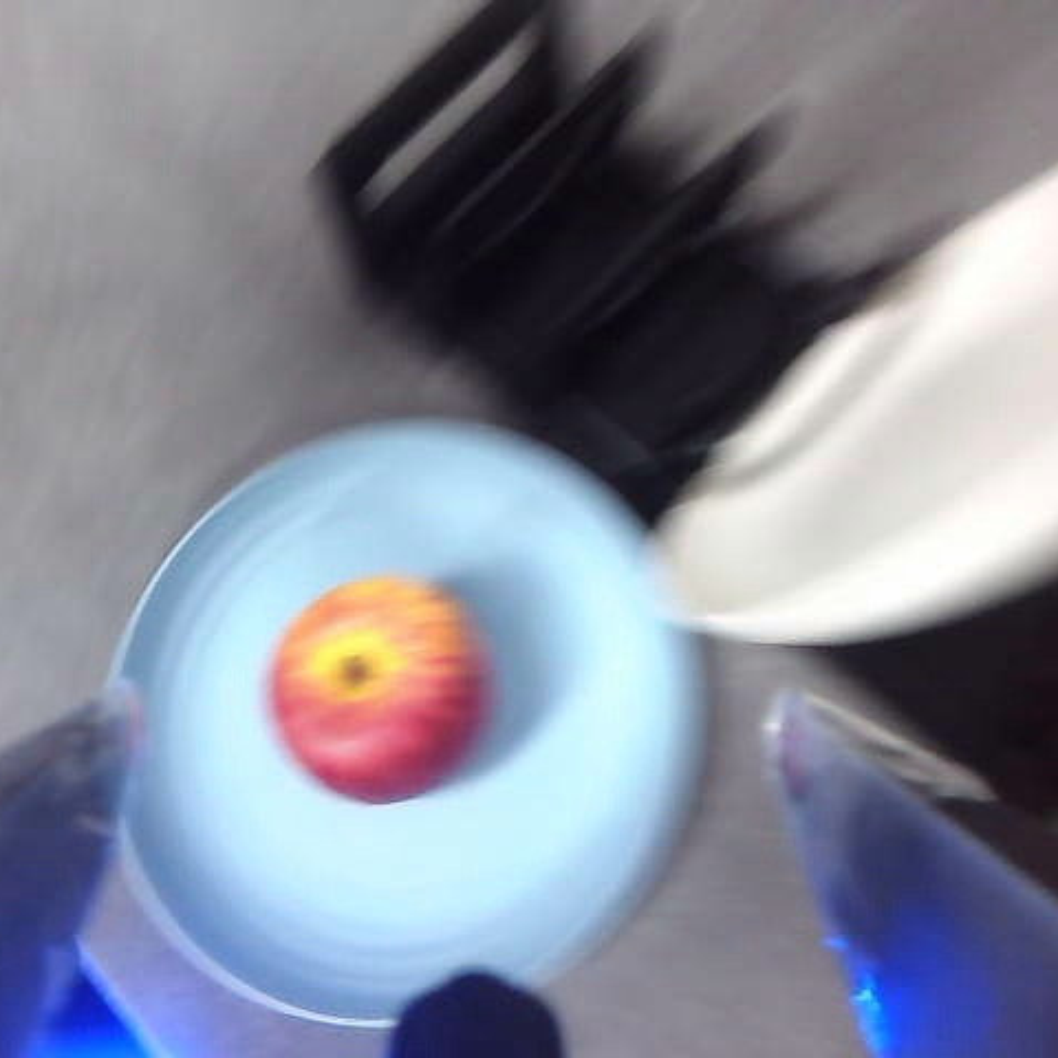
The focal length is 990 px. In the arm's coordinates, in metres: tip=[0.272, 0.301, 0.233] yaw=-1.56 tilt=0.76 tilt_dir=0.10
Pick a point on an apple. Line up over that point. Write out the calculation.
Apple: pixel (378, 684)
Spot straight below the gripper: (505, 848)
Offset right in the picture ≈ -0.035 m
Offset up in the picture ≈ 0.040 m
Picture right, in the arm's axes = (cos(yaw), sin(yaw)) = (cos(-1.56), sin(-1.56)) = (0.011, -1.000)
Picture up, in the arm's axes = (-sin(yaw), cos(yaw)) = (1.000, 0.011)
Move = offset right × picture right + offset up × picture up = -0.035 × (0.011, -1.000) + 0.040 × (1.000, 0.011) = (0.040, 0.035) m
New position = tip + move = (0.272, 0.301) + (0.040, 0.035) = (0.312, 0.336) m
Distance to move = √(0.040² + 0.035²) = 0.053 m
Lined up already (within 0.02 m)? 0.053 ≥ 0.02, so no
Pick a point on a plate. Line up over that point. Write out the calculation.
Plate: pixel (596, 774)
Spot straight below the gripper: (505, 848)
Offset right in the picture ≈ 0.031 m
Offset up in the picture ≈ 0.024 m
Picture right, in the arm's axes = (cos(yaw), sin(yaw)) = (cos(-1.56), sin(-1.56)) = (0.011, -1.000)
Picture up, in the arm's axes = (-sin(yaw), cos(yaw)) = (1.000, 0.011)
Move = offset right × picture right + offset up × picture up = 0.031 × (0.011, -1.000) + 0.024 × (1.000, 0.011) = (0.024, -0.031) m
New position = tip + move = (0.272, 0.301) + (0.024, -0.031) = (0.296, 0.270) m
Distance to move = √(0.024² + (-0.031)²) = 0.039 m
Lined up already (within 0.02 m)? 0.039 ≥ 0.02, so no
